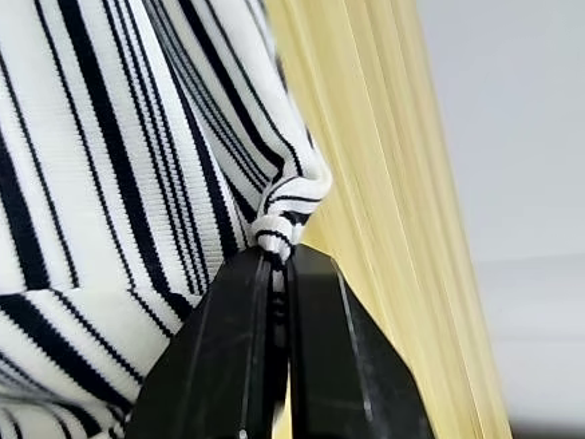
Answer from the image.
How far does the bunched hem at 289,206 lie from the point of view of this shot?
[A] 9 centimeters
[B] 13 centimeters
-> [A]
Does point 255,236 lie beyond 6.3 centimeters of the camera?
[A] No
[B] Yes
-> [B]
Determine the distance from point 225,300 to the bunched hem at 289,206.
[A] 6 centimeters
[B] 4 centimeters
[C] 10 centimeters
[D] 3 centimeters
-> [D]
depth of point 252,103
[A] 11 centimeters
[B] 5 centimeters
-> [A]
